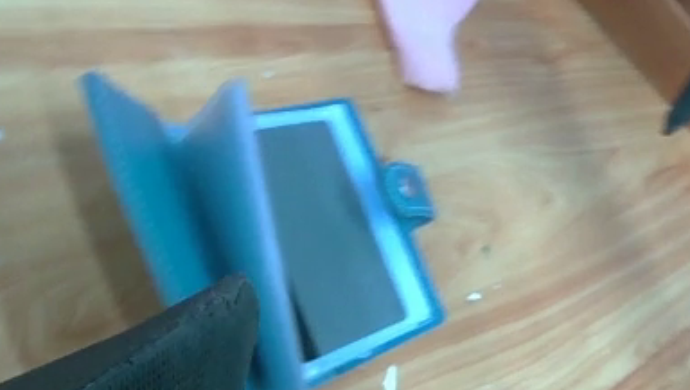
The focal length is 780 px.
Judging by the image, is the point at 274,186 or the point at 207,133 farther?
the point at 274,186

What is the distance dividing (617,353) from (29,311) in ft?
0.903

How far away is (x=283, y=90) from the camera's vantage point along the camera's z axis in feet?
1.067

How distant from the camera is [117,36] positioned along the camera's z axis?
0.958 feet

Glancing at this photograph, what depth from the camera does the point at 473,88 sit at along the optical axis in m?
0.396

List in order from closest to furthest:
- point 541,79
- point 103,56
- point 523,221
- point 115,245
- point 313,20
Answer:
point 115,245 → point 103,56 → point 313,20 → point 523,221 → point 541,79

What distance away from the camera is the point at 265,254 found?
0.775ft

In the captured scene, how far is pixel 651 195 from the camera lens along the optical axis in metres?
0.459

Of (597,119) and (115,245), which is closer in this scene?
(115,245)

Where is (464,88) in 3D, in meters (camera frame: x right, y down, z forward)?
(0.061, -0.054, 0.390)

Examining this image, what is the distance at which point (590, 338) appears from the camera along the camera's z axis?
1.240 feet

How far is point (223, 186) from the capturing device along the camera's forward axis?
0.244 metres

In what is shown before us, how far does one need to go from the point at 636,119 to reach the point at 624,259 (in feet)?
0.365

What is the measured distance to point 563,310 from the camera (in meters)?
0.375

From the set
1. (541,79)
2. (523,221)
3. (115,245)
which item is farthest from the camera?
(541,79)

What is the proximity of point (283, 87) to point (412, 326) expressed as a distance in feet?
0.360

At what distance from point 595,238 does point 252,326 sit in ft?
0.985

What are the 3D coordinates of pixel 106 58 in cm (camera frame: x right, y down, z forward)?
(-8.0, -4.7, 28.6)

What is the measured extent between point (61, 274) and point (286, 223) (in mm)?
74

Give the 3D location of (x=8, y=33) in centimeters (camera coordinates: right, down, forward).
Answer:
(-10.5, -5.2, 27.0)

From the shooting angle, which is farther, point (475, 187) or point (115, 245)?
point (475, 187)

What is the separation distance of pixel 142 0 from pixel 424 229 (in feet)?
0.471

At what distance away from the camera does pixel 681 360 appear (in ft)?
1.367
